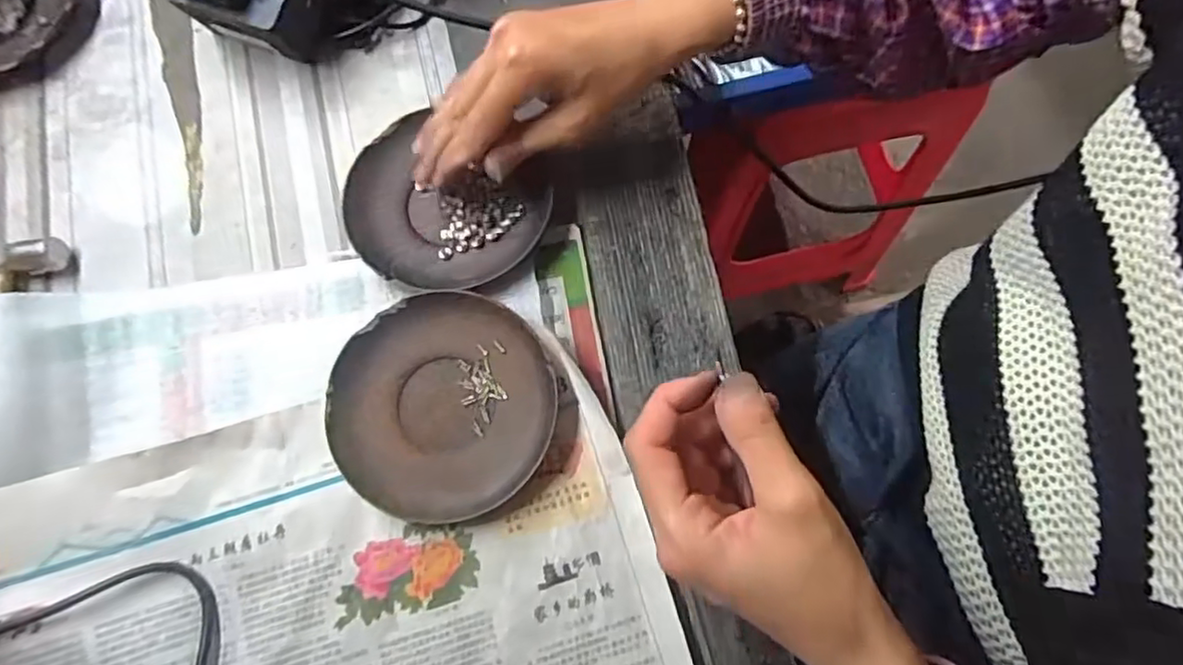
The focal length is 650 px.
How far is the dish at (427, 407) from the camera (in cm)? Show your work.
Endpoints: (325, 407), (558, 407)
Real span ≈ 12.3 cm
Span in the image = 558 - 325 = 233 px
Depth = focal length · real span / span in the image = 650 · 12.3 / 233 = 34.3 cm
